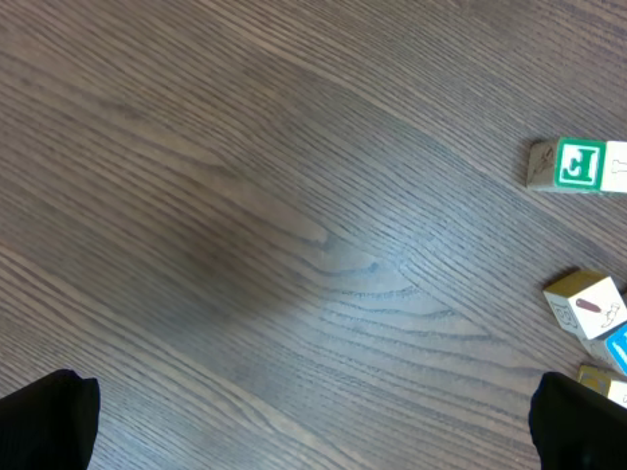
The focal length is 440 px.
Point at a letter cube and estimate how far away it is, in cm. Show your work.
Pixel: (584, 297)
Opposite edges: (571, 274), (602, 333)
Apparent size = sqrt((602 - 571)^2 + (333 - 274)^2) = 67 px
Actual size ≈ 4.2 cm
Depth = focal length * actual size / apparent size = 440 * 4.2 / 67 = 27.6 cm
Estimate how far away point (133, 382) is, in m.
0.30
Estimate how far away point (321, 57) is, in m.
0.29
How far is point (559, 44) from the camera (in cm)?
29.3
